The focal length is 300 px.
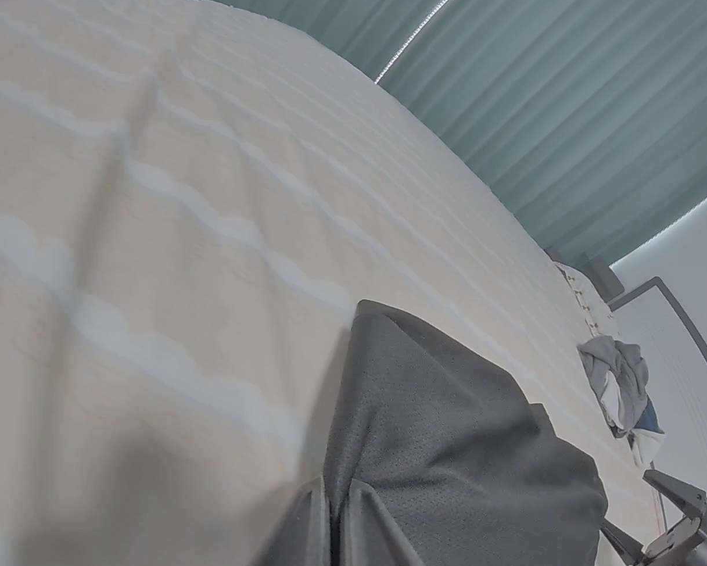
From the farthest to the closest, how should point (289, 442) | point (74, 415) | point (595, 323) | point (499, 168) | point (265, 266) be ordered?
point (499, 168) > point (595, 323) > point (265, 266) > point (289, 442) > point (74, 415)

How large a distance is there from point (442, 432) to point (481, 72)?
1.634 meters

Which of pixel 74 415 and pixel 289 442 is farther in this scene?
pixel 289 442

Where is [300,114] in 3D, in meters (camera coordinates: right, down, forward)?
(-0.054, -0.179, 0.300)

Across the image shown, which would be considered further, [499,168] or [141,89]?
[499,168]

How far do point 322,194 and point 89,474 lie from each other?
206 mm

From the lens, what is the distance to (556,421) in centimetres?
28.0

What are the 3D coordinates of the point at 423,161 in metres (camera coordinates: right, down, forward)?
(0.135, -0.236, 0.568)

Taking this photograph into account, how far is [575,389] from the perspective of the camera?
0.417m

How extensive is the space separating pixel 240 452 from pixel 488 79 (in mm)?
1688

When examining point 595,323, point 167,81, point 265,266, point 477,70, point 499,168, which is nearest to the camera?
point 265,266

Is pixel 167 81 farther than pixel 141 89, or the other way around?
pixel 167 81

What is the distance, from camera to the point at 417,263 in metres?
0.253

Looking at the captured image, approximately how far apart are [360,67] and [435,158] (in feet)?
3.246

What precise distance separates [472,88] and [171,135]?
5.134 ft

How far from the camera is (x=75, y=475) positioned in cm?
4.9

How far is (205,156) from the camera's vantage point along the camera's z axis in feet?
0.523

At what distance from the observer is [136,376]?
7.8 cm

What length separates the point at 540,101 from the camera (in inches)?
48.69

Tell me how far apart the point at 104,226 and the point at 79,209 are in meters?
0.013

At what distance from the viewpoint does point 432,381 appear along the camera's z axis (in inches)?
5.53

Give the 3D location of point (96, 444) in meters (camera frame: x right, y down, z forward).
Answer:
(-0.071, 0.042, 0.058)

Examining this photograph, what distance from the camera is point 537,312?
1.567ft
